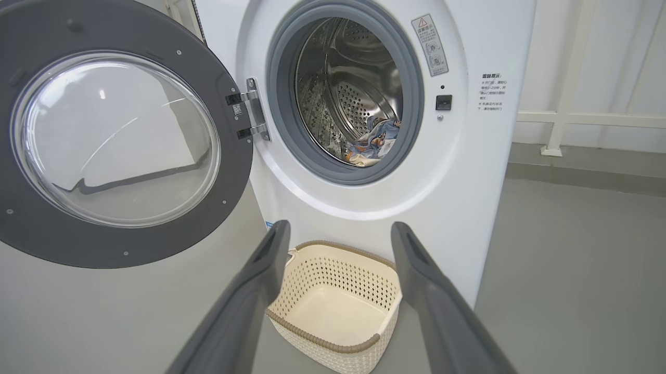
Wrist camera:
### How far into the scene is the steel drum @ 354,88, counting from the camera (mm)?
745 millimeters.

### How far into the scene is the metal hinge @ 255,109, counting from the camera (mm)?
548 millimeters.

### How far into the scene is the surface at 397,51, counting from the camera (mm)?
365 millimeters.

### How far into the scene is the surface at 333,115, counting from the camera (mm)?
753 millimeters.

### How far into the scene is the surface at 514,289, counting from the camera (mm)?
581 millimeters.

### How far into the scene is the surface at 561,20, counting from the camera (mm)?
772 millimeters.

